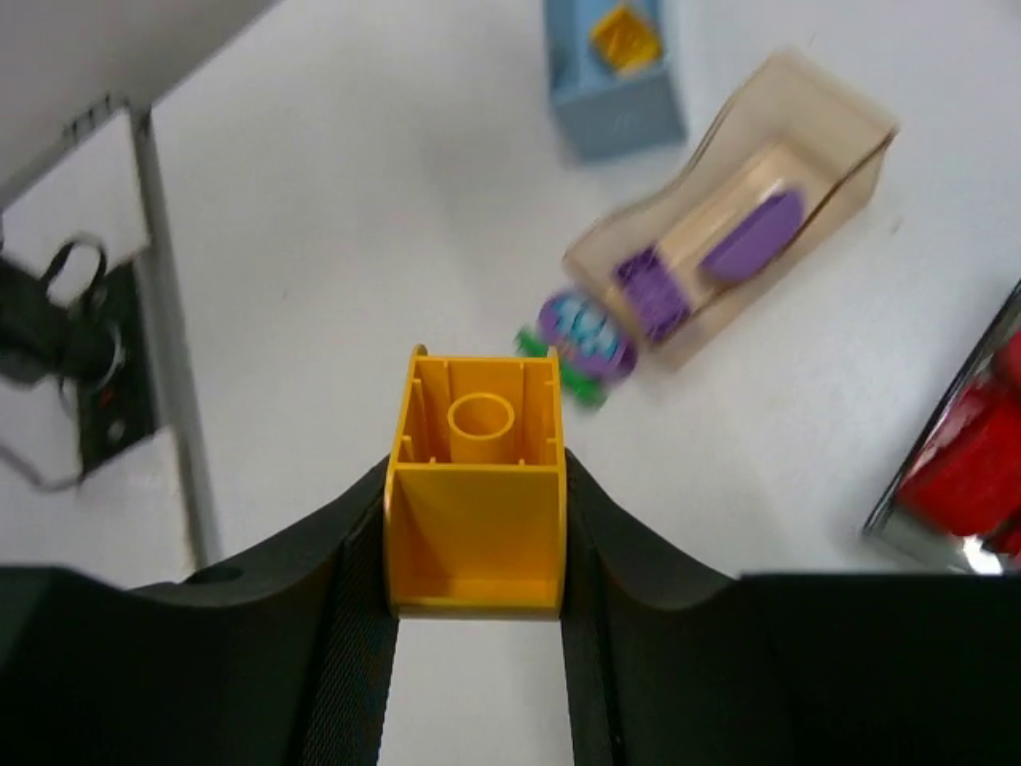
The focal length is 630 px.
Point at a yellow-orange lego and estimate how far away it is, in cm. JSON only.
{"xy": [476, 474], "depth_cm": 10.9}
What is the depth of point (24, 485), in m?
0.632
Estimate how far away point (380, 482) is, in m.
0.119
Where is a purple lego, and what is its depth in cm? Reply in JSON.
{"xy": [661, 307], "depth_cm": 37.5}
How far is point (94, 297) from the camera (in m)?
0.629
